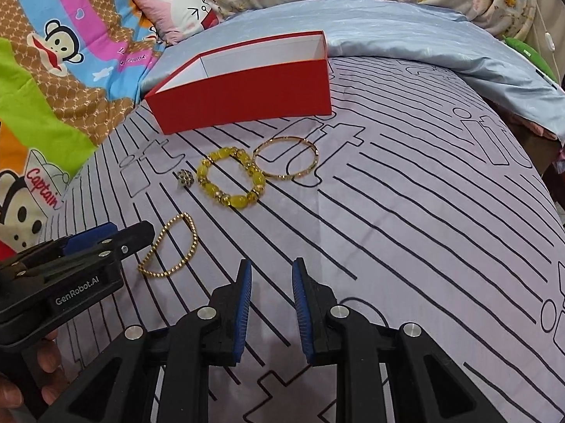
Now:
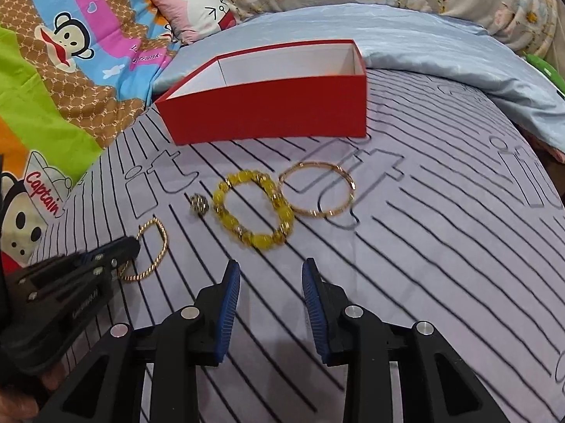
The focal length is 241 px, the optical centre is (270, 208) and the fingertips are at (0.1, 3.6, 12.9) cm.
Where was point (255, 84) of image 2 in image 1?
[233, 74]
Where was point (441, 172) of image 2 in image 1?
[400, 138]
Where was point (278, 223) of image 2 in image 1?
[252, 186]
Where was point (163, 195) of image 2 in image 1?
[154, 175]
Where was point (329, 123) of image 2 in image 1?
[298, 104]
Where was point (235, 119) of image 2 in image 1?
[216, 107]
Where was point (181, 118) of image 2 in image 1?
[169, 110]
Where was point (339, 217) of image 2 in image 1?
[305, 178]
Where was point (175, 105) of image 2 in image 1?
[163, 98]
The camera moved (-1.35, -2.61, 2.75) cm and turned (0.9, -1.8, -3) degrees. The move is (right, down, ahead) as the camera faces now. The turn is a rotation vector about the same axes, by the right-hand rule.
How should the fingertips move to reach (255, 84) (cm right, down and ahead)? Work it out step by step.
In image 1: (233, 74)
Lens distortion: too large to triangulate
Depth ≈ 19.7 cm
Right of the camera ≈ -1.3 cm
Down from the camera ≈ -11.2 cm
From the fingertips = (right, down, depth) - fingertips = (-1.3, -11.2, 19.7) - (0.1, 3.6, 12.9) = (-1.4, -14.8, 6.8) cm
Between the fingers? no
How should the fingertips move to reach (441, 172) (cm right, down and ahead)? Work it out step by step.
In image 1: (400, 138)
Lens distortion: too large to triangulate
Depth ≈ 16.8 cm
Right of the camera ≈ 14.8 cm
Down from the camera ≈ -3.1 cm
From the fingertips = (right, down, depth) - fingertips = (14.8, -3.1, 16.8) - (0.1, 3.6, 12.9) = (14.7, -6.7, 3.9) cm
Between the fingers? no
